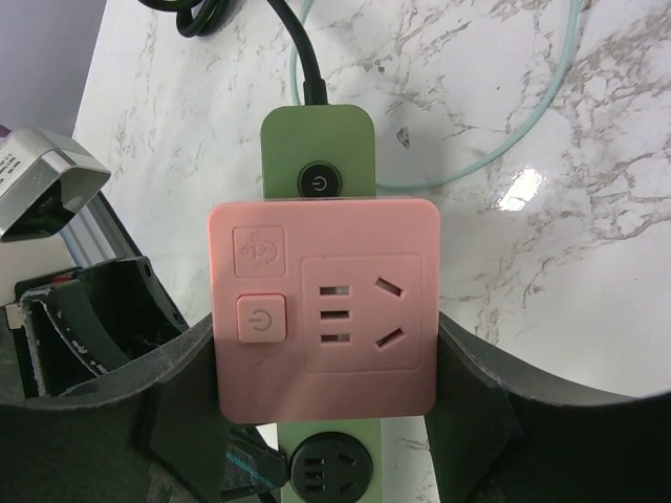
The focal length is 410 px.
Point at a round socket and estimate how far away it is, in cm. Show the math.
Location: (331, 465)
Opposite edges: (290, 467), (372, 467)
Apparent size = 372 - 290 = 82 px
Real size: about 3.5 cm
Distance = focal length * real size / apparent size = 410 * 3.5 / 82 = 17.5 cm
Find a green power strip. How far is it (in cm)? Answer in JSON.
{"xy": [318, 149], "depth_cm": 15.3}
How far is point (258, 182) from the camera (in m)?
0.273
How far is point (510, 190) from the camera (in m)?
0.178
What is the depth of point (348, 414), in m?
0.112
